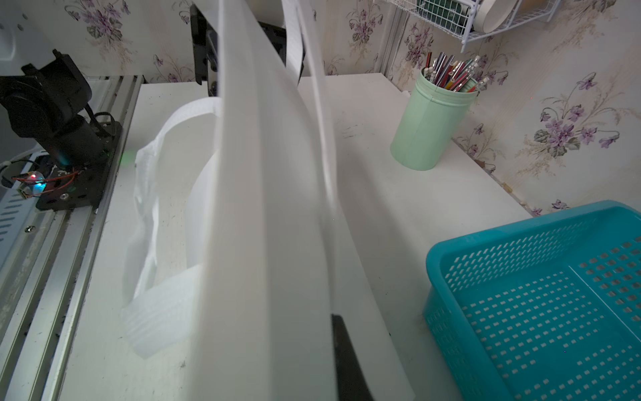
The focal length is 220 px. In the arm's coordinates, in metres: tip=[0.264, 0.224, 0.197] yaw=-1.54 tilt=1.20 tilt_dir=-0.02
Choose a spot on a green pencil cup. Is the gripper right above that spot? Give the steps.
Green pencil cup: at (437, 107)
Where the gripper would land: (303, 380)
Gap right in the picture: about 0.199 m
Gap up in the picture: about 0.336 m
Picture right, in the arm's axes = (cos(yaw), sin(yaw)) = (cos(-1.54), sin(-1.54)) = (0.031, -1.000)
Picture up, in the arm's axes = (-sin(yaw), cos(yaw)) = (1.000, 0.031)
Move = gap right * picture right + gap up * picture up = 0.199 * (0.031, -1.000) + 0.336 * (1.000, 0.031) = (0.342, -0.189) m
New position = tip + move = (0.264, 0.224) + (0.342, -0.189) = (0.606, 0.035) m
Distance to move = sqrt(0.342^2 + (-0.189)^2) = 0.391 m
Lined up (within 0.02 m)? 0.391 >= 0.02, so no
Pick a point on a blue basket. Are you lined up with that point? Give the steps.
Blue basket: at (532, 312)
Where the gripper would land: (303, 380)
Gap right in the picture: about 0.314 m
Gap up in the picture: about 0.074 m
Picture right, in the arm's axes = (cos(yaw), sin(yaw)) = (cos(-1.54), sin(-1.54)) = (0.031, -1.000)
Picture up, in the arm's axes = (-sin(yaw), cos(yaw)) = (1.000, 0.031)
Move = gap right * picture right + gap up * picture up = 0.314 * (0.031, -1.000) + 0.074 * (1.000, 0.031) = (0.084, -0.312) m
New position = tip + move = (0.264, 0.224) + (0.084, -0.312) = (0.348, -0.088) m
Distance to move = sqrt(0.084^2 + (-0.312)^2) = 0.323 m
Lined up (within 0.02 m)? 0.323 >= 0.02, so no
